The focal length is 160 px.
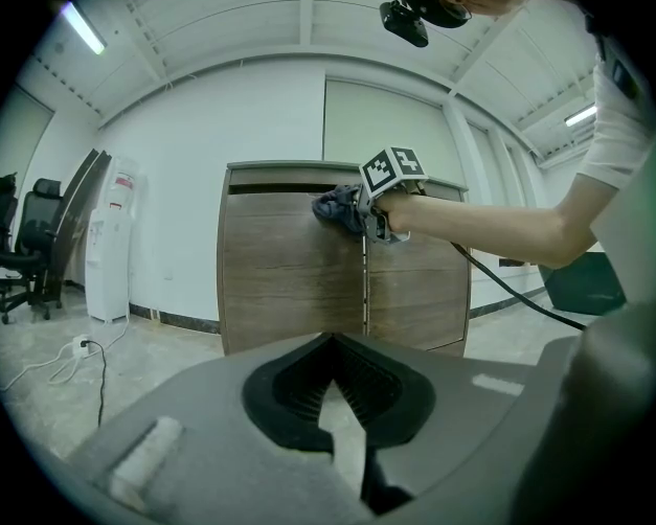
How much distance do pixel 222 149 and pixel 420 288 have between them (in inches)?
55.74

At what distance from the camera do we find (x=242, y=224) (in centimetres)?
35.9

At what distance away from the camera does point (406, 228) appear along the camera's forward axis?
0.24m

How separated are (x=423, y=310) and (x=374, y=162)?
40.2cm

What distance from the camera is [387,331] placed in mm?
394

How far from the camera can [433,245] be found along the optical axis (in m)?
0.41

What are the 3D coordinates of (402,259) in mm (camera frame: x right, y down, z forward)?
(200, -6, 401)

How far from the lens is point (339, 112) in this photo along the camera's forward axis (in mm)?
1128

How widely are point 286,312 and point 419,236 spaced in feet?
1.35

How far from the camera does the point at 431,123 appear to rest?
1.21 m

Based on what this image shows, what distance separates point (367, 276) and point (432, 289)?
0.21 metres

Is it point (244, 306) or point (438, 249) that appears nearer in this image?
point (244, 306)

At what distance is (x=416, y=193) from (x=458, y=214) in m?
0.08

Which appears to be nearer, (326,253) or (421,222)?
(421,222)

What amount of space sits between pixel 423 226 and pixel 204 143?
150.1 cm

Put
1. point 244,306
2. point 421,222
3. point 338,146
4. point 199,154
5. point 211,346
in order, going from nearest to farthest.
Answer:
point 421,222
point 244,306
point 211,346
point 199,154
point 338,146

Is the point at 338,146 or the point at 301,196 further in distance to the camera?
the point at 338,146

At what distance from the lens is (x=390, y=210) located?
0.826 feet

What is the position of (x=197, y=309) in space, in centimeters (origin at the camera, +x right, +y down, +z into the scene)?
(-84.6, 31.0, 83.3)

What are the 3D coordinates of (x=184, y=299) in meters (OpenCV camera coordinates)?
(-0.949, 0.255, 0.822)

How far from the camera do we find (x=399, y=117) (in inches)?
46.22

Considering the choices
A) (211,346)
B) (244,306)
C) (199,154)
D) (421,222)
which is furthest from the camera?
(199,154)

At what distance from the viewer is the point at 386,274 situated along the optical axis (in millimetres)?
396
